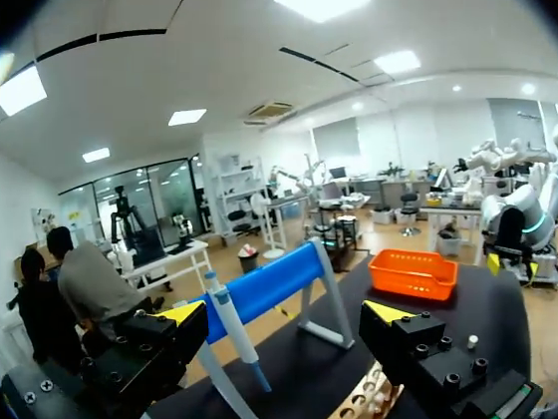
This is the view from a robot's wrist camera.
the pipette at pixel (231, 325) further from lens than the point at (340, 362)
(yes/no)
No.

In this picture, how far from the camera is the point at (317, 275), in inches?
15.5 inches.

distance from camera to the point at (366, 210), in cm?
Its depth is about 477.1 centimetres.

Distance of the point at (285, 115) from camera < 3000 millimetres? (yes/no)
No.

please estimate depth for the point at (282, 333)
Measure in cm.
Looks like 50.4 centimetres.

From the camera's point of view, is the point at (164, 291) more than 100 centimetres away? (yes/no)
Yes.

